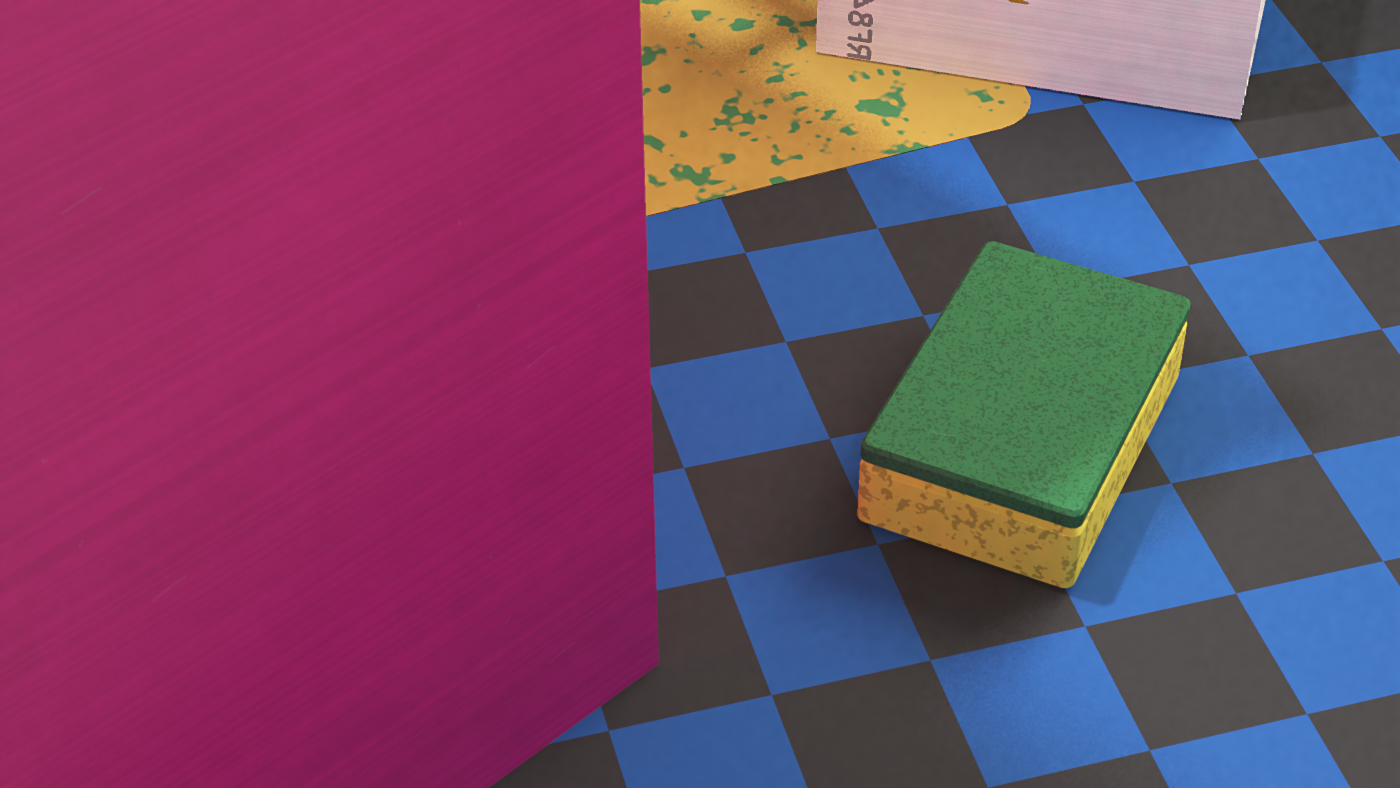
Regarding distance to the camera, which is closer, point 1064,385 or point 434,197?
point 434,197

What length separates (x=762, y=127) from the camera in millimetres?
735

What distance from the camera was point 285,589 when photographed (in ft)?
1.53

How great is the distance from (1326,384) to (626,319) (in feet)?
0.77

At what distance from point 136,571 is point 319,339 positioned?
0.05 m

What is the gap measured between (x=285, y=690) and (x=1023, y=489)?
191 mm

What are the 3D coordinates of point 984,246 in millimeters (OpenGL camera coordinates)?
(75, 39, -651)

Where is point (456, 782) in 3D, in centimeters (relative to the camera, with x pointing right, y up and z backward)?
(-5.4, -8.6, -54.4)

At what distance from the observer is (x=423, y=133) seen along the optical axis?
0.43 meters

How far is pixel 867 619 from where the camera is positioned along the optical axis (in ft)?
1.94

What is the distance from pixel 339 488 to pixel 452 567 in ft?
0.15

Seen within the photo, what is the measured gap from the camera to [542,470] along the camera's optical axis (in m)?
0.51

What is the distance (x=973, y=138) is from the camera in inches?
28.76

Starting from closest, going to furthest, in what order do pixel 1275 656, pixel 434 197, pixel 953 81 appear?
1. pixel 434 197
2. pixel 1275 656
3. pixel 953 81

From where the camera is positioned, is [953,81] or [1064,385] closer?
[1064,385]

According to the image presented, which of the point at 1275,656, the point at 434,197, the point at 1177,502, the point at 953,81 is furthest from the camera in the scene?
the point at 953,81

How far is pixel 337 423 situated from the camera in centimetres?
45.4

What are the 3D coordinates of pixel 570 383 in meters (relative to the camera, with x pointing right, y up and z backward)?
(-0.026, 0.002, -0.499)

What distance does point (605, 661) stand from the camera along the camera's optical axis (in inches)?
22.19

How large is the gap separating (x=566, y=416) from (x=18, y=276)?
147 millimetres

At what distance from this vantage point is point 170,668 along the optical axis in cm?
45.5

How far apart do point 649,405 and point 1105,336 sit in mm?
152

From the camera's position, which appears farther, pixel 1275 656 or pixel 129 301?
pixel 1275 656
